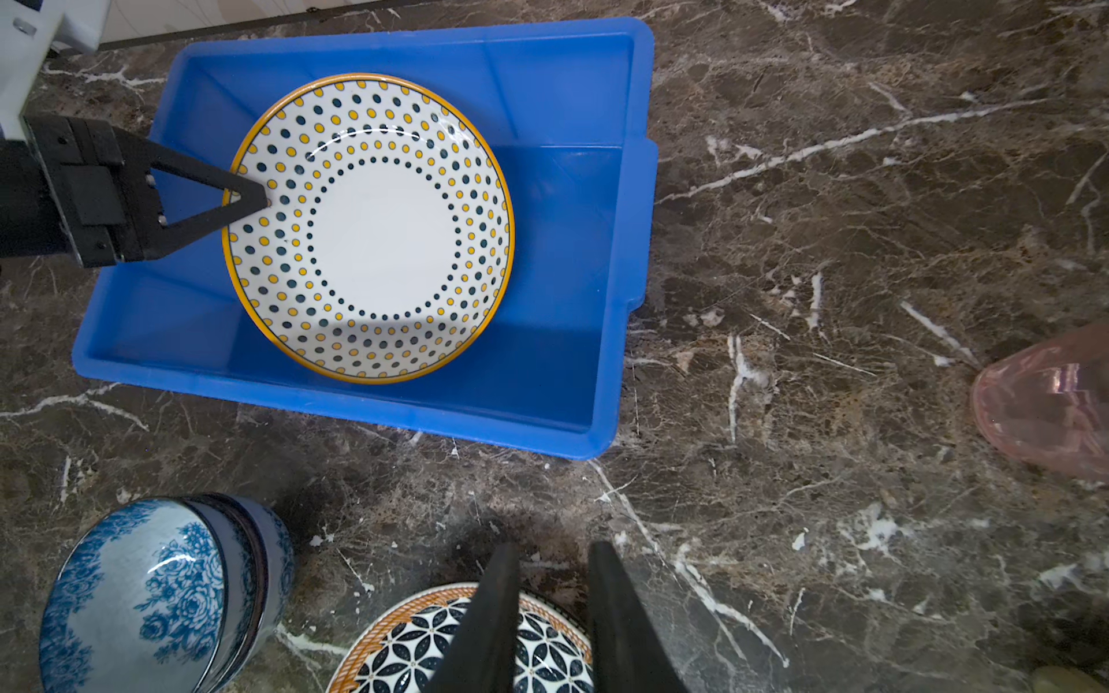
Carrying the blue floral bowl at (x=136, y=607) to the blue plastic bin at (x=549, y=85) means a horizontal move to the right in the frame.
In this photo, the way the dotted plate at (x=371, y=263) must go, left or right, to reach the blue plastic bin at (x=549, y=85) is right.
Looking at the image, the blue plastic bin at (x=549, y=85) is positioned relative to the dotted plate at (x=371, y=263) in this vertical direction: up.
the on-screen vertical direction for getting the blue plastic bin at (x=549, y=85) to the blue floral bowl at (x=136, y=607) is down
